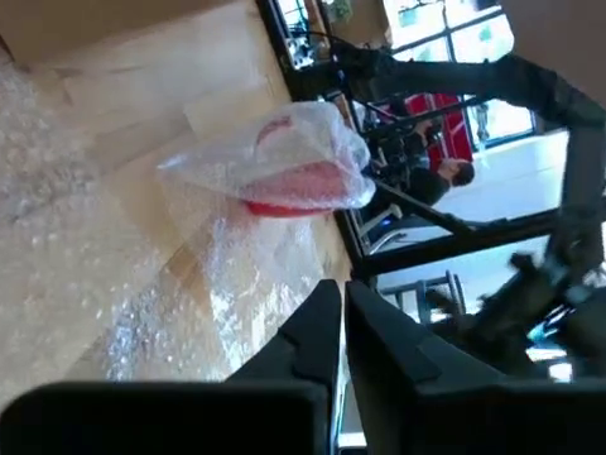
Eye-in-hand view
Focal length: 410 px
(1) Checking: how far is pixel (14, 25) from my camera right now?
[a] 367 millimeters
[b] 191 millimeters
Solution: b
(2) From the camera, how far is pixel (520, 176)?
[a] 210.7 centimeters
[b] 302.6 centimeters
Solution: b
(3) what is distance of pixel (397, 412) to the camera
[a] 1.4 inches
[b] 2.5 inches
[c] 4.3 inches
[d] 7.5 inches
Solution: b
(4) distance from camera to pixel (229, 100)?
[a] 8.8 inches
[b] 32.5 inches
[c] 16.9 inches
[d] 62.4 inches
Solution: c
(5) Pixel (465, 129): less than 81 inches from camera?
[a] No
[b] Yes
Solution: a
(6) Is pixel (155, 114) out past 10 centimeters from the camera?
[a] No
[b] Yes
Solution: b
